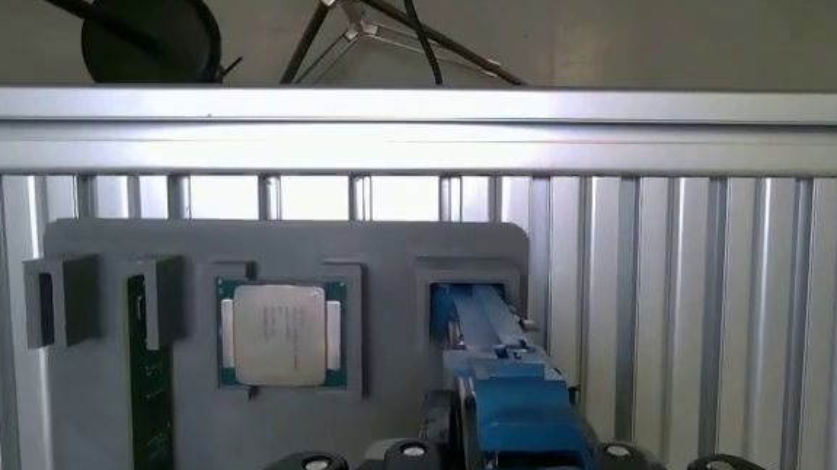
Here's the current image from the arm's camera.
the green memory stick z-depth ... 0.237 m.
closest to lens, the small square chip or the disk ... The disk.
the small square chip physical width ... 0.050 m.
